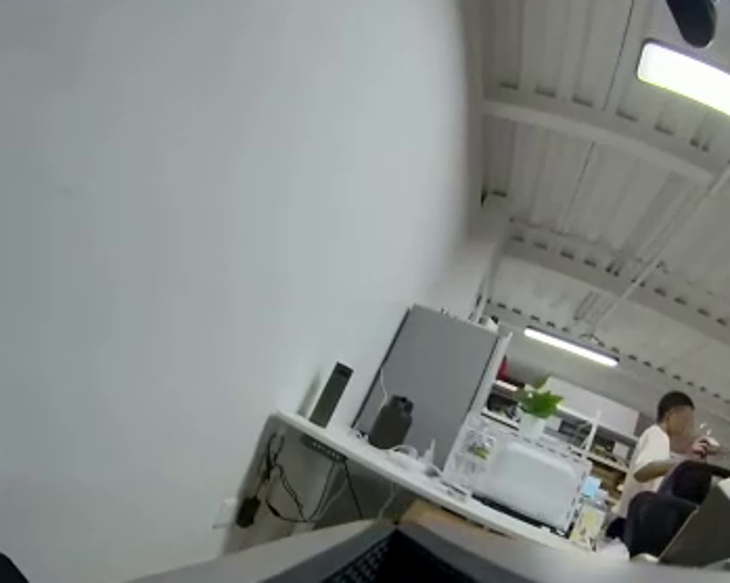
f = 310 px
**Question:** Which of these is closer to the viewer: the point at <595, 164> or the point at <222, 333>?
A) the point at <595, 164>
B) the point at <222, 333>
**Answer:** B)

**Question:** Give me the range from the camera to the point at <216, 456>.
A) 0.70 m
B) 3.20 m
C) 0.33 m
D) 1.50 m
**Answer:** A)

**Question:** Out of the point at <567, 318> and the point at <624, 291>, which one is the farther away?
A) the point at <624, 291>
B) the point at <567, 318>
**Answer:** B)

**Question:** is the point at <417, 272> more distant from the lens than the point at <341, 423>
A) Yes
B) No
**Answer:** A)

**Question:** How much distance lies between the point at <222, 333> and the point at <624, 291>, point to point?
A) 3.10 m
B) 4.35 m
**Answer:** A)

